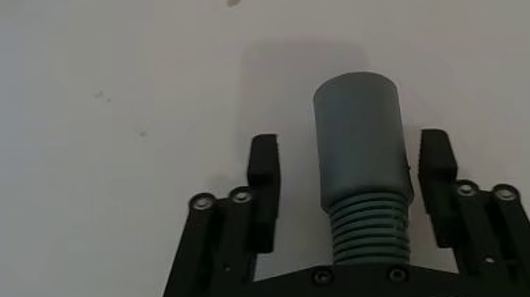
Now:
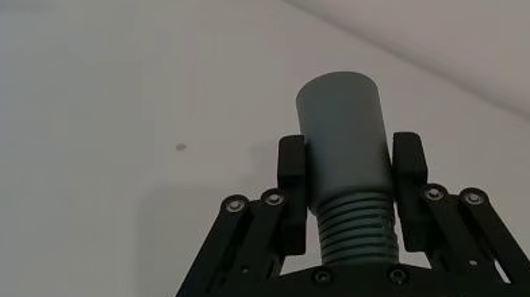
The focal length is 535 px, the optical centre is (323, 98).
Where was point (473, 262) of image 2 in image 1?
on the gripper
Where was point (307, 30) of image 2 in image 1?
out of view
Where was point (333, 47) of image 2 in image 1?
out of view
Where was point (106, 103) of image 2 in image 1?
out of view
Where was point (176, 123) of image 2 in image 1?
out of view
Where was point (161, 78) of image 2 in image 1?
out of view
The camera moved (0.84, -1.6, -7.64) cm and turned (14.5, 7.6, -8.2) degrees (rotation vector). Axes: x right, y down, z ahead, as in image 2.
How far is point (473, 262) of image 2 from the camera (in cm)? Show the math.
Same point in image 1: it moves with the camera, so can't triangulate
Depth by eye: about 12.9 cm
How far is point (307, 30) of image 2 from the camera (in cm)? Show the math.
Same point in image 1: out of view, so can't triangulate
Depth by eye: about 36.0 cm
